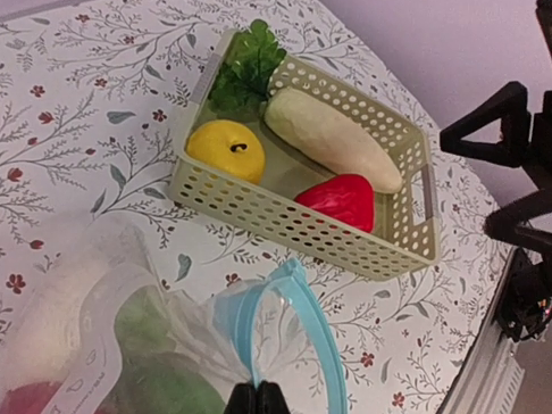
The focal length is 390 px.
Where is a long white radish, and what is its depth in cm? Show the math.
Position in the image: (335, 142)
Edge pixels: (322, 164), (351, 119)
Size in pixels = sqrt((351 - 322)**2 + (164 - 119)**2) = 54 px
Real size ~ 6.4 cm
Depth = focal length * real size / size in pixels = 390 * 6.4 / 54 = 46.2 cm
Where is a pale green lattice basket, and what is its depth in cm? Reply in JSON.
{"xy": [283, 222], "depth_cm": 36.1}
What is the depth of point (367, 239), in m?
0.351
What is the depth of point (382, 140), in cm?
50.5
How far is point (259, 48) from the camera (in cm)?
41.6
